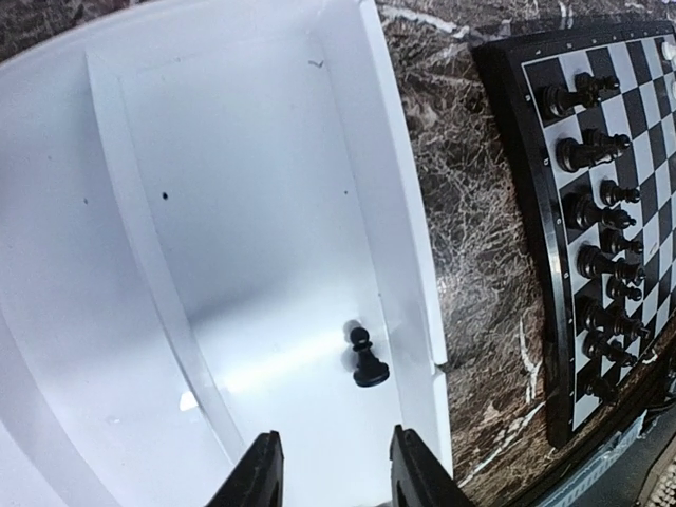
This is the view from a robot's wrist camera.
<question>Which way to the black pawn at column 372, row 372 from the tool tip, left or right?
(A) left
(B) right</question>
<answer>B</answer>
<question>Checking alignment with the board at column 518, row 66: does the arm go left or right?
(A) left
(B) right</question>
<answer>B</answer>
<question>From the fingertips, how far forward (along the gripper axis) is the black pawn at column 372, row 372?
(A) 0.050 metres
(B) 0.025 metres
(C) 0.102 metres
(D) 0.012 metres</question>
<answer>A</answer>
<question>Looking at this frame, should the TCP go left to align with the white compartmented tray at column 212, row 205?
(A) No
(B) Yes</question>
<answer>B</answer>
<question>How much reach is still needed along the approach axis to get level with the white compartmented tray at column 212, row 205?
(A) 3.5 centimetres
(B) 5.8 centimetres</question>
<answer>B</answer>
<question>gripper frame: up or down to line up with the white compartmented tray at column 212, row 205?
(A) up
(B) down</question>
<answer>A</answer>
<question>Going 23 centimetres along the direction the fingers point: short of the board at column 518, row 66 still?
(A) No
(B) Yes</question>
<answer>A</answer>
